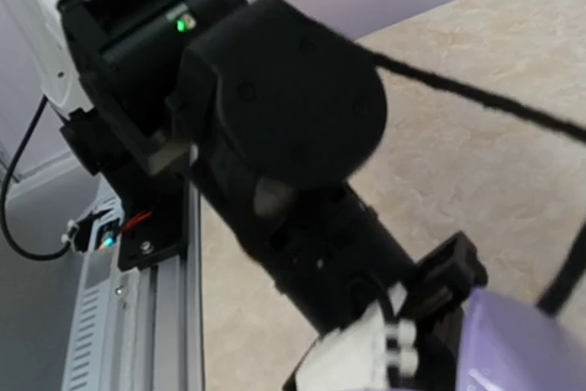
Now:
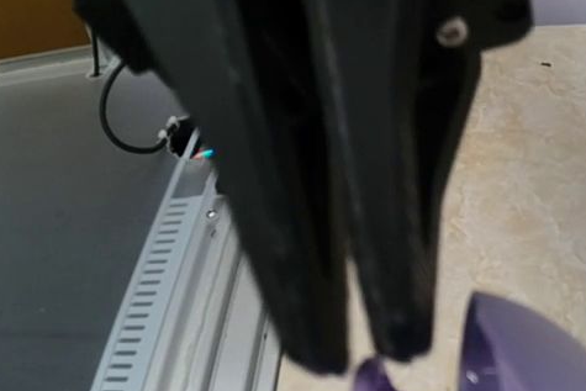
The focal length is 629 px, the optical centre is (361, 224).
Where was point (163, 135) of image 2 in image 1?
[66, 238]
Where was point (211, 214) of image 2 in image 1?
[120, 290]
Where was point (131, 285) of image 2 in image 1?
[66, 373]
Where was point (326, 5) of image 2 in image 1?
moved
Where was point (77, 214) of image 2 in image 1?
[7, 331]
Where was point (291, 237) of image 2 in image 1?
moved
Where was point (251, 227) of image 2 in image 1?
moved
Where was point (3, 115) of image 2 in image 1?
out of view
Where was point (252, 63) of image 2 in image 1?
moved
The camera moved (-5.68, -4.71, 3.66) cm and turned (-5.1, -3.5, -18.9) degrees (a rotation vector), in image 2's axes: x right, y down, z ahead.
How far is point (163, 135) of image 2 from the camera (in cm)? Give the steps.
Same point in image 1: (66, 238)
Lens distortion: too large to triangulate
Estimated depth: about 59.8 cm
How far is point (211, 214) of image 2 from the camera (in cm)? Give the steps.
Same point in image 1: (120, 290)
Lens distortion: too large to triangulate
Estimated depth: about 51.3 cm
